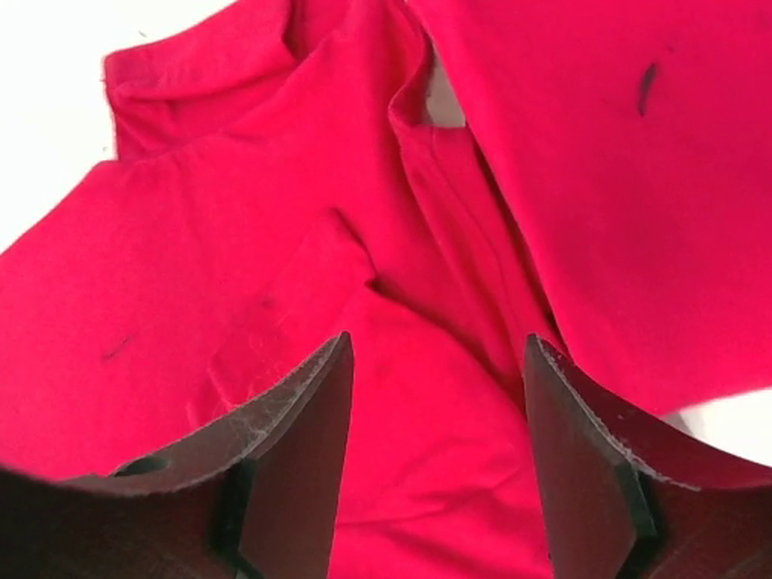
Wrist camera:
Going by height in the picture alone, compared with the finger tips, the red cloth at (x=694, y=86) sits higher.
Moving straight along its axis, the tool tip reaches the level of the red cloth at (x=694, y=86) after 0.094 meters.
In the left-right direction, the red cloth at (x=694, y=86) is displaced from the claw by 0.087 meters right.
